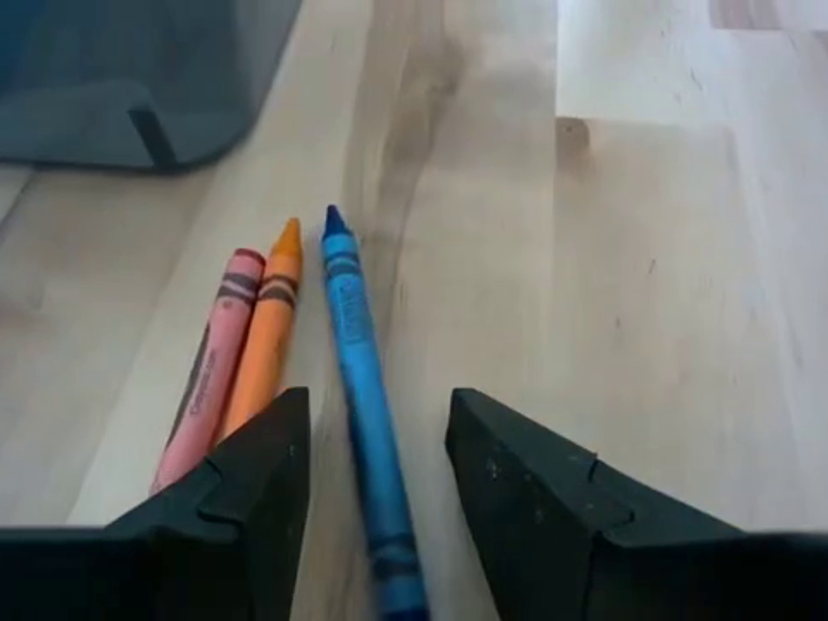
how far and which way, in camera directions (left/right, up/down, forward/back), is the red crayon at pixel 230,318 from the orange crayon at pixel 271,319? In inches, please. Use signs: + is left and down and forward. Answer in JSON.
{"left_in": 0.3, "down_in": 0.0, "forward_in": 0.1}
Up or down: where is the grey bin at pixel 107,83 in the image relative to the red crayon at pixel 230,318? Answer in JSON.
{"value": "up"}
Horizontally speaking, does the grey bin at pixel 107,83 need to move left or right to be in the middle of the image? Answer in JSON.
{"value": "right"}
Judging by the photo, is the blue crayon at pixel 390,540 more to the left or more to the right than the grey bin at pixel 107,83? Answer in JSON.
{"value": "right"}
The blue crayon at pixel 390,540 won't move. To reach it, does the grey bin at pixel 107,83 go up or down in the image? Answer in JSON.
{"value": "down"}
